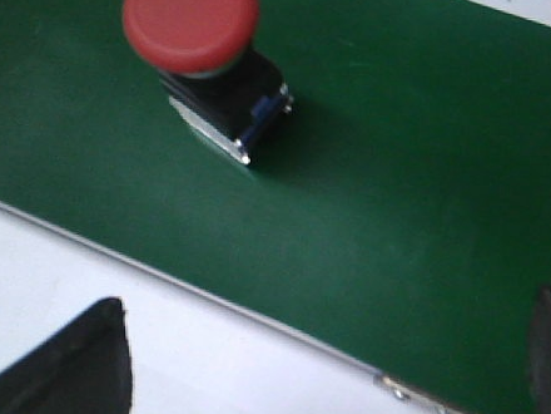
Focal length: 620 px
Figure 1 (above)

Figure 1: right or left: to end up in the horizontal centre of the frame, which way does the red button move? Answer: right
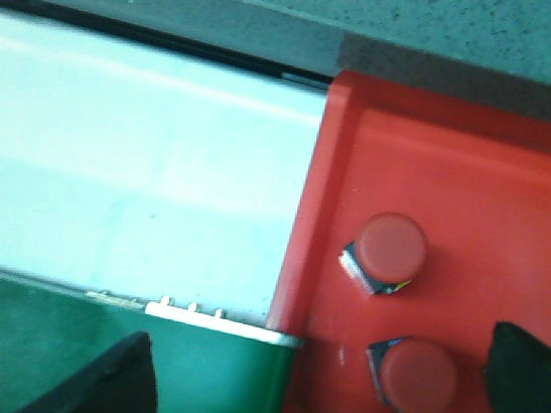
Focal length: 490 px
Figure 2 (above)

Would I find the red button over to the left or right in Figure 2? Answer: right
